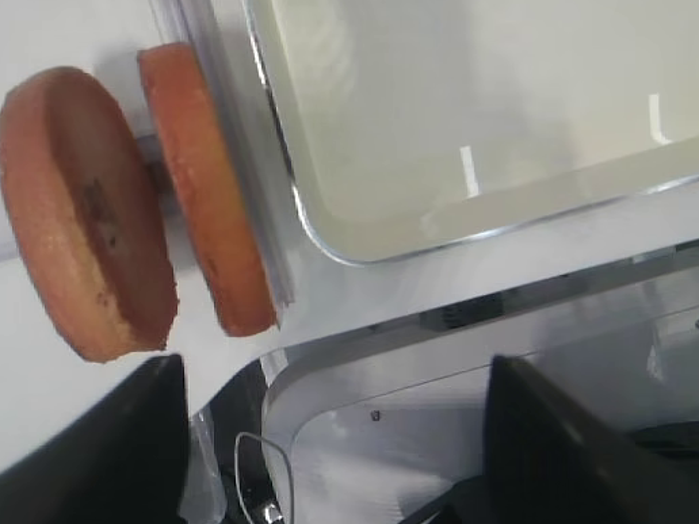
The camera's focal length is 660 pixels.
depth separation point (19, 4) to point (332, 440) ... 33.0cm.
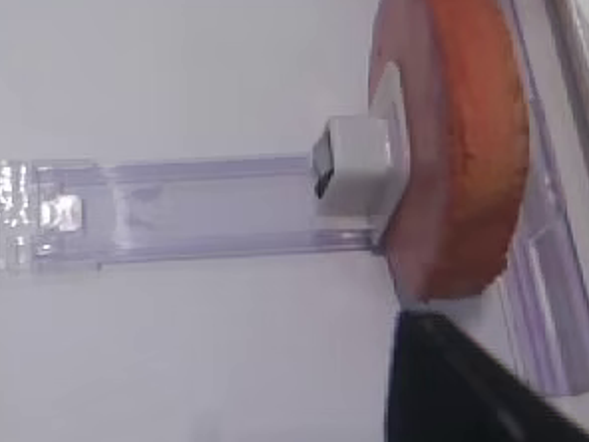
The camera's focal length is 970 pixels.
depth separation point (458, 425) to point (162, 202) ... 22.4cm.
